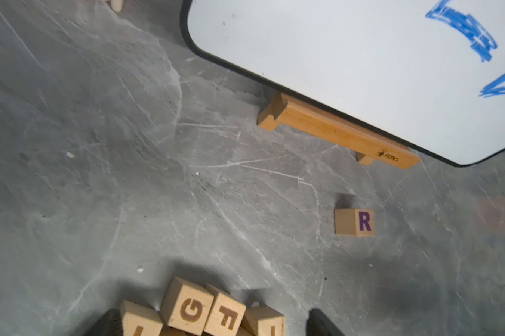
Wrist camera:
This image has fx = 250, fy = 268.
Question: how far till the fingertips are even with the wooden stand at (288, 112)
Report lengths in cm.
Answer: 16.2 cm

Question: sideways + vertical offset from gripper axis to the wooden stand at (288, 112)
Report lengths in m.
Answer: Right: 0.062 m / up: 0.038 m

